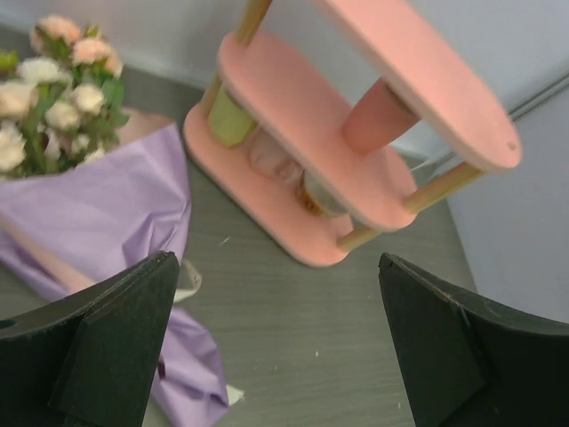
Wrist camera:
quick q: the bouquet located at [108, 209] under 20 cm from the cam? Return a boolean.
false
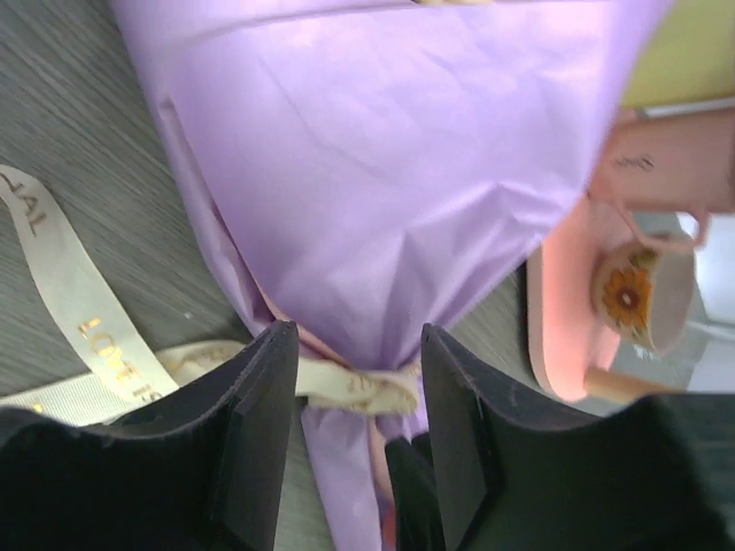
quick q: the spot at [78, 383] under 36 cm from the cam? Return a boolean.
true
